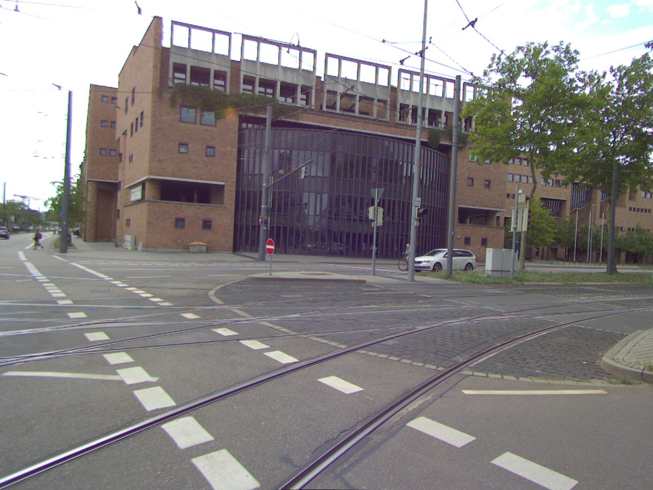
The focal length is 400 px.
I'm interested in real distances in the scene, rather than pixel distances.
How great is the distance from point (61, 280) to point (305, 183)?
90.5 ft

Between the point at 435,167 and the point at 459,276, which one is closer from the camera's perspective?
the point at 459,276

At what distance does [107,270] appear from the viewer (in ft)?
53.3

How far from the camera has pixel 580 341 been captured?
6.92 meters

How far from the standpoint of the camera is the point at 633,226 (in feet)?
248

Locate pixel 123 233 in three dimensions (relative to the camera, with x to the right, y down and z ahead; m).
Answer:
(-22.26, -1.23, 43.95)

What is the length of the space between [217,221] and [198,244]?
10.1ft

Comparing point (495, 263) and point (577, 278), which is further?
point (577, 278)

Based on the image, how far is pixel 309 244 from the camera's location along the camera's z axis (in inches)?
1506

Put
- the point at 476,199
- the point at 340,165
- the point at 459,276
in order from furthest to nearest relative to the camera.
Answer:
the point at 476,199, the point at 340,165, the point at 459,276

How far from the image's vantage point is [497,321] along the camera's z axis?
28.2ft

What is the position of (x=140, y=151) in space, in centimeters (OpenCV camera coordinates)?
(-1751, -841, 3768)

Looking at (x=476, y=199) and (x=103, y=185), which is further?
(x=103, y=185)

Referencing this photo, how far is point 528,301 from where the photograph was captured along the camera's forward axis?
12136 millimetres

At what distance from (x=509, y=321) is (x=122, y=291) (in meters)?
9.47

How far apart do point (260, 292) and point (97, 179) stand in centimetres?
5539

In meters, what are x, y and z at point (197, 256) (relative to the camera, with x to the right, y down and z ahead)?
(-9.96, 0.86, 30.87)

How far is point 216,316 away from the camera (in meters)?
7.91

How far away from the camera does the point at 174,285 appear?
39.5 ft

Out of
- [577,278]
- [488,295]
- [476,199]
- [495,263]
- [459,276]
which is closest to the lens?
[488,295]

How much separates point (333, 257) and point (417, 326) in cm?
2871

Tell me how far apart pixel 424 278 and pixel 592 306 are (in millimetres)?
6880

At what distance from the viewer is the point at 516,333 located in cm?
753
